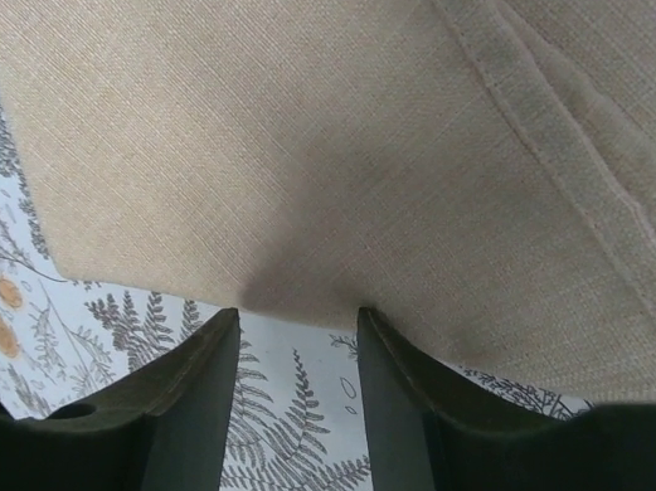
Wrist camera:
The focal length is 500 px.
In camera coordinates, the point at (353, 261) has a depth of 5.6 inches.
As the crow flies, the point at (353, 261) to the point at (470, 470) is 3.7 inches.
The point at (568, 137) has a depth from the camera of 4.5 inches.
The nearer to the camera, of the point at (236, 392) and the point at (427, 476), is the point at (427, 476).
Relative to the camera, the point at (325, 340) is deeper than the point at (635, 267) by 2.0 inches.
